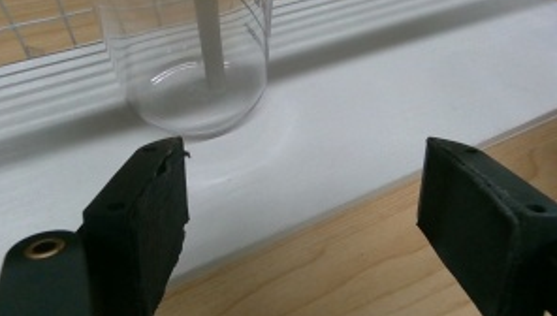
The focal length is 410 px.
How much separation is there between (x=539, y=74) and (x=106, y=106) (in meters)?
0.24

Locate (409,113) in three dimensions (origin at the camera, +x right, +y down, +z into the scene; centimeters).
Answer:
(6.8, -2.3, 21.6)

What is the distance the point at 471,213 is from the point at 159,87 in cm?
12.3

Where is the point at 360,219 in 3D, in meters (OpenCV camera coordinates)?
(0.039, 0.029, 0.198)

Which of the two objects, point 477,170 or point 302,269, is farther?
point 302,269

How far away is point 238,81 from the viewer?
17.2 cm

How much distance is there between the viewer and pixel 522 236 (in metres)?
0.07

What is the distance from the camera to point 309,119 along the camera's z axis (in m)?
0.21

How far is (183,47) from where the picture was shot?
0.470 feet

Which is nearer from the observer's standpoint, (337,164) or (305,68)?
(337,164)

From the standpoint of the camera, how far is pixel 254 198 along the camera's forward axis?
7.12 inches

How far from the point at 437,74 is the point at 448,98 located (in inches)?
0.75

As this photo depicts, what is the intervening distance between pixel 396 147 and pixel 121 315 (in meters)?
0.16

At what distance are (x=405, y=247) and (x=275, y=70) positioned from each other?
0.11 meters

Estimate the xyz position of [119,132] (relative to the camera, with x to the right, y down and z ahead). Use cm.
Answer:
(-7.8, -1.2, 19.5)

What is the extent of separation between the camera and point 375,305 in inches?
6.87

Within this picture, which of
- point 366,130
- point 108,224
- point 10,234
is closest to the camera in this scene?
point 108,224

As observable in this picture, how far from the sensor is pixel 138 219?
2.68 inches

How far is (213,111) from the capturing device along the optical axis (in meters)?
0.18

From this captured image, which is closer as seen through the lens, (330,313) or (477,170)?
(477,170)

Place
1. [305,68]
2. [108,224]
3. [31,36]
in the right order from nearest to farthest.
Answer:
[108,224] → [305,68] → [31,36]

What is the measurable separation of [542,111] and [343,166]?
0.394 feet

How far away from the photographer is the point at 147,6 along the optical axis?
0.13 meters
